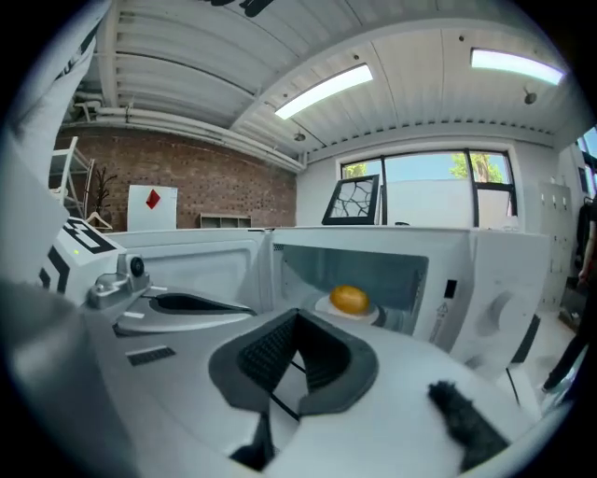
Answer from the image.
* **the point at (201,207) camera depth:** 185 cm
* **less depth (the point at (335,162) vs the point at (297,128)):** the point at (297,128)
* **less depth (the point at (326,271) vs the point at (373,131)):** the point at (326,271)
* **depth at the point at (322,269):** 48 cm
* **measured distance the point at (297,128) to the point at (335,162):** 110 cm
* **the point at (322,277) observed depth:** 48 cm
